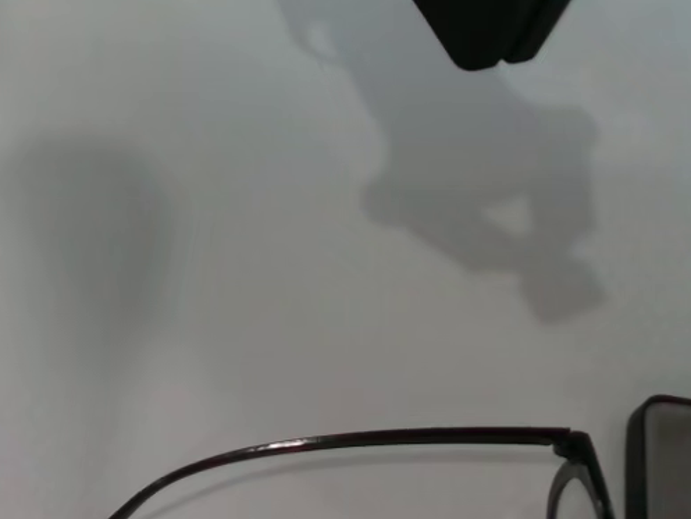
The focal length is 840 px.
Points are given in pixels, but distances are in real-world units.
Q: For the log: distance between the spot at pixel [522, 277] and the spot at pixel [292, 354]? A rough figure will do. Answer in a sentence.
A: My estimate is 0.09 metres.
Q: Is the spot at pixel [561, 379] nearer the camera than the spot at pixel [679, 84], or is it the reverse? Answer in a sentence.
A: The spot at pixel [561, 379] is nearer the lens.
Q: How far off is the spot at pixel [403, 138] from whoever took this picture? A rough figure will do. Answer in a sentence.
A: That's 0.33 metres.
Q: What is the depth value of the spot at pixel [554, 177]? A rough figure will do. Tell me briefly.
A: Maybe 0.33 metres.
